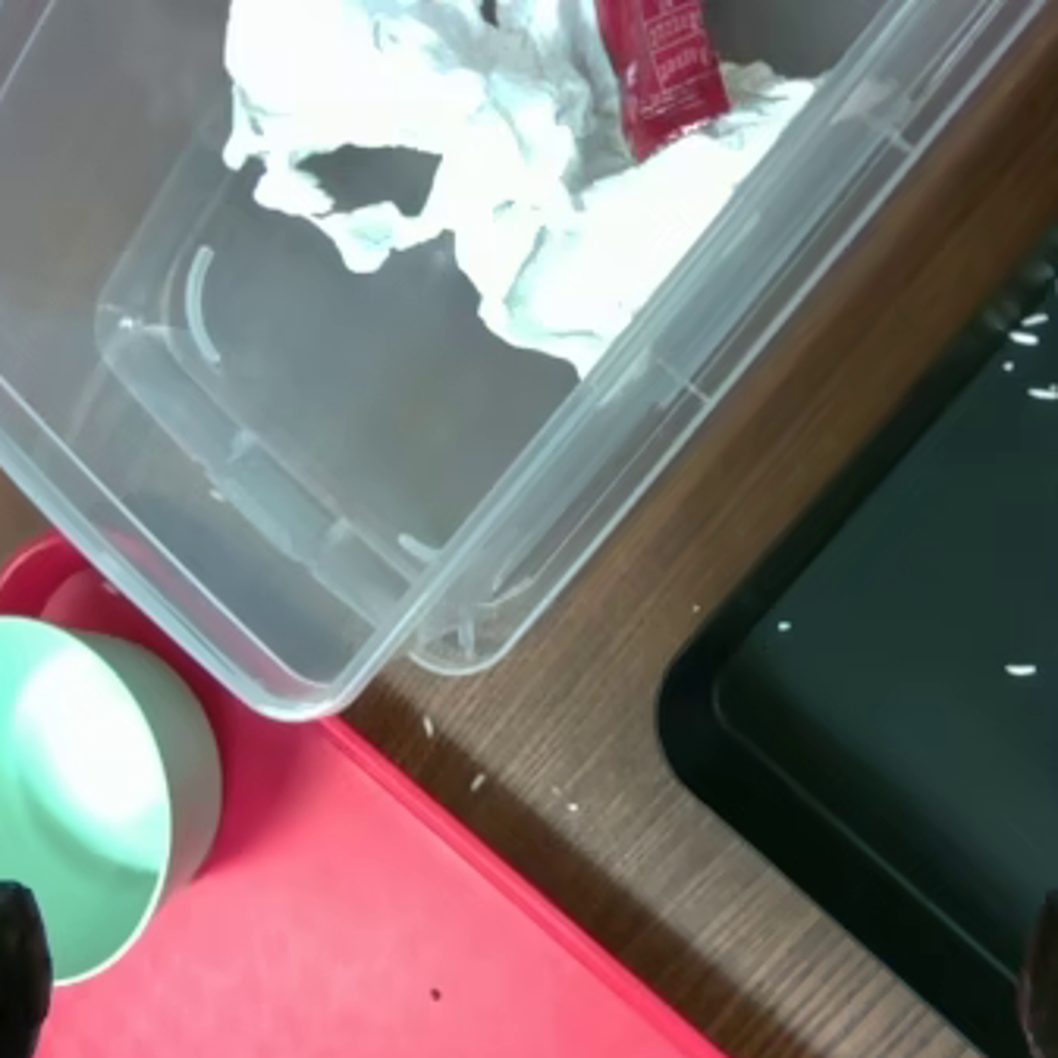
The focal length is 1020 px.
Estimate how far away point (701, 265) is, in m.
0.199
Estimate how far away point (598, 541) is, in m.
0.305
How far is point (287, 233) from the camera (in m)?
0.329
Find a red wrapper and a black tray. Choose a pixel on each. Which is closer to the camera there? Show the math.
Red wrapper: pixel (685, 92), depth ≈ 25.4 cm
Black tray: pixel (943, 786), depth ≈ 28.0 cm
Comparison: 25.4 < 28.0
Answer: red wrapper
